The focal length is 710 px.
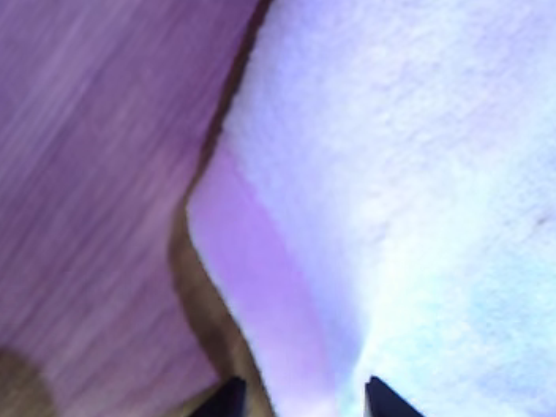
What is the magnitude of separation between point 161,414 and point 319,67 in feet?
0.234

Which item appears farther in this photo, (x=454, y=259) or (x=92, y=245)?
(x=454, y=259)

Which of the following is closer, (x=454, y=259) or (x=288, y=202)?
(x=288, y=202)

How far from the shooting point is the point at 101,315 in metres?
0.120

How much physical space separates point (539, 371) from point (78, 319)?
116mm

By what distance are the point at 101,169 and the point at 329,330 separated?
5.5 centimetres

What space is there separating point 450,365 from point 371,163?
0.052 meters

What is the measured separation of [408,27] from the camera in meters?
0.149

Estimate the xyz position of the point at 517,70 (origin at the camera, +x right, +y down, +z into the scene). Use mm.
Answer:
(55, -32, 165)

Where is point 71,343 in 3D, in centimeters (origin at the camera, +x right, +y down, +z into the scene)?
(-3.4, 2.2, 11.8)

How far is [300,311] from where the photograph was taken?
5.47 inches

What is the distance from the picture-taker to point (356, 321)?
0.147m

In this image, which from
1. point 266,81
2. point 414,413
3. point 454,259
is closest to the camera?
point 414,413

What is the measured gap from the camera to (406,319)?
153 mm

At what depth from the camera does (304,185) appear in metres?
0.138

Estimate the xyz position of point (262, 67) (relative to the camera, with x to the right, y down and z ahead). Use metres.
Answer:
(-0.003, -0.026, 0.133)

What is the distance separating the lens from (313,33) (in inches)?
5.41

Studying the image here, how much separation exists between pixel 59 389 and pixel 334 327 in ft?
0.179

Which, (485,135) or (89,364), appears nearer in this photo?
(89,364)

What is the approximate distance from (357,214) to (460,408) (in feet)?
0.182

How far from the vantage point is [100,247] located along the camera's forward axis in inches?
4.72

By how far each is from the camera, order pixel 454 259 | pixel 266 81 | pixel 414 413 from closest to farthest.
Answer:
1. pixel 414 413
2. pixel 266 81
3. pixel 454 259

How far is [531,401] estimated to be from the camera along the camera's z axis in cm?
17.6
